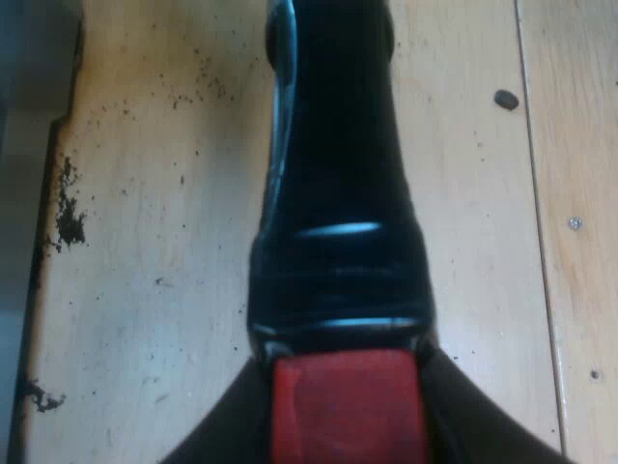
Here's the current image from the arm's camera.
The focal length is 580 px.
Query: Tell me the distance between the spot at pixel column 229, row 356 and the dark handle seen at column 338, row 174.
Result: That's roughly 186 millimeters.
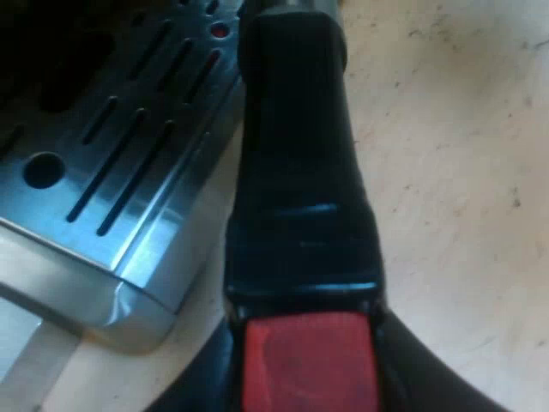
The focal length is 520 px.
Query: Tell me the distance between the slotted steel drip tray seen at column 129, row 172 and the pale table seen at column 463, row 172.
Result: That's roughly 195 millimeters.
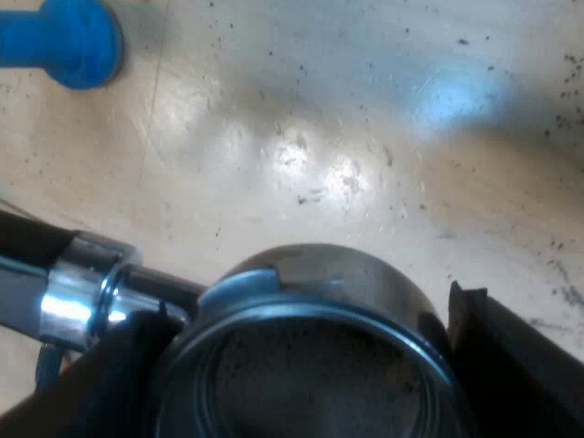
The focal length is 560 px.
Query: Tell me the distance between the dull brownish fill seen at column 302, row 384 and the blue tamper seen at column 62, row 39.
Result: That's roughly 233 millimeters.
